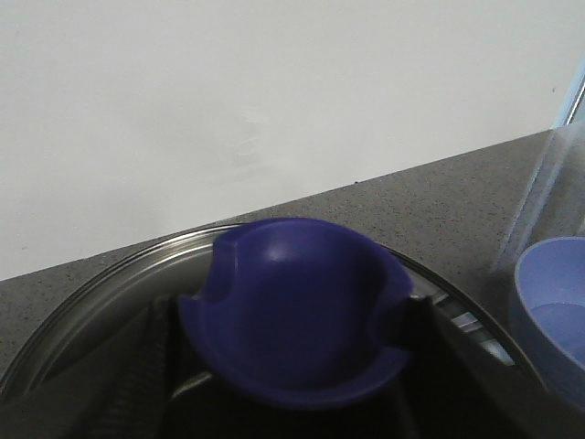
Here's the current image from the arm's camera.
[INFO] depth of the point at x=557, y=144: 63 centimetres
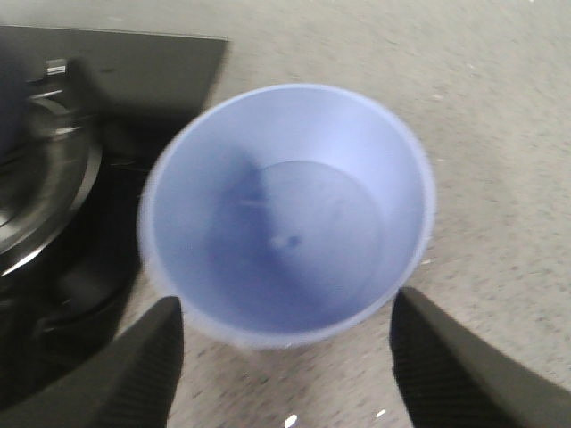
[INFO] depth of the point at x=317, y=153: 27 centimetres
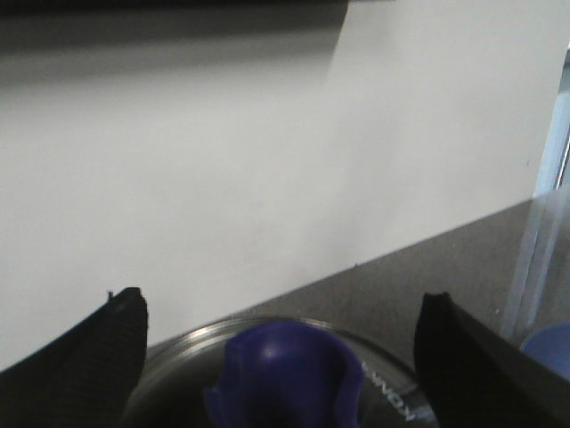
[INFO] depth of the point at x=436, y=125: 54 centimetres
